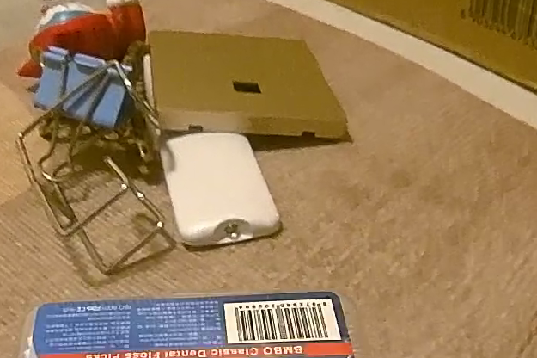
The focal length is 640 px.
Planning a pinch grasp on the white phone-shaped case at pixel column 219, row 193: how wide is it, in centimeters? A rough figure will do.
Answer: approximately 4 centimeters
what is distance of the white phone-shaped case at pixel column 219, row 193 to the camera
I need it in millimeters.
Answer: approximately 253 millimeters
